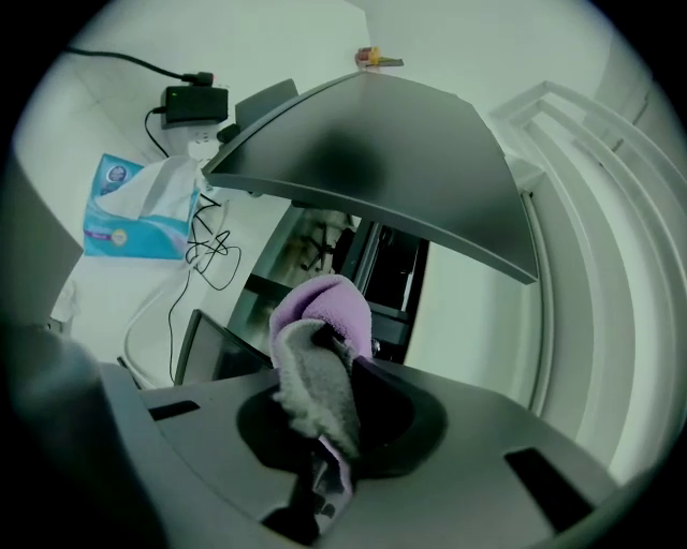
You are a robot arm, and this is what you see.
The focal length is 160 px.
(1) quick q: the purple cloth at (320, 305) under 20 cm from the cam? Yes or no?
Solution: Yes
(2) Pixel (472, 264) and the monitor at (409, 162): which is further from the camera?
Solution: Pixel (472, 264)
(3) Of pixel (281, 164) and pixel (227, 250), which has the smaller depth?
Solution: Pixel (281, 164)
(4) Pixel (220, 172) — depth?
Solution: About 14 cm
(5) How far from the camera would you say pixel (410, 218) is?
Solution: About 12 cm
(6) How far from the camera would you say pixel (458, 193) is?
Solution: About 13 cm
